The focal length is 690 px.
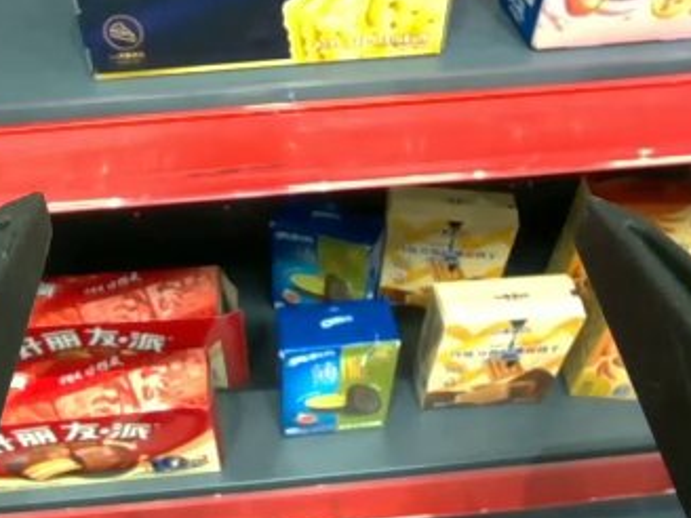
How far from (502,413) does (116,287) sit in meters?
0.347

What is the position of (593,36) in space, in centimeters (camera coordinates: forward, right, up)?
(30.3, 10.4, 9.5)

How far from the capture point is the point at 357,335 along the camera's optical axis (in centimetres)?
50.6

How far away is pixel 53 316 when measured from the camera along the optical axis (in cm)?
50.8

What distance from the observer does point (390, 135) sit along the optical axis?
28.2cm

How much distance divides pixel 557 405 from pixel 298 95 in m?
0.460

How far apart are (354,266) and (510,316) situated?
0.454 ft

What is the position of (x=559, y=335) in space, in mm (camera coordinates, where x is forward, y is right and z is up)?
(560, 164, -59)

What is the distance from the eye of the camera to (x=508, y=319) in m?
0.529

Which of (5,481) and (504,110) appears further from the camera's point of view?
(5,481)

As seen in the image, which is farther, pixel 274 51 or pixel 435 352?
pixel 435 352

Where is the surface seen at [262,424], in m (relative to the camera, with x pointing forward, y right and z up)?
(0.584, -0.072, -0.140)

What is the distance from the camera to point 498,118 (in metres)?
0.291

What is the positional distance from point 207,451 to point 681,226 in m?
0.431

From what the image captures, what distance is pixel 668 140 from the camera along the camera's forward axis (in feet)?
1.015

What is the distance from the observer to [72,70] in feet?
0.897

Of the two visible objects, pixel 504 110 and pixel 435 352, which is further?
pixel 435 352

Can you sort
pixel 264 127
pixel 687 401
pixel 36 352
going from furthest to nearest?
1. pixel 36 352
2. pixel 264 127
3. pixel 687 401

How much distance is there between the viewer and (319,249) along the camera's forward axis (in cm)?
59.0

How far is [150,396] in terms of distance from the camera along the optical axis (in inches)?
18.82

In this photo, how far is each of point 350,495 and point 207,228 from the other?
0.298 metres

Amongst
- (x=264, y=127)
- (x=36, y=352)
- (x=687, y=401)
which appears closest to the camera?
(x=687, y=401)

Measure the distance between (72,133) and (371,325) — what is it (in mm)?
302
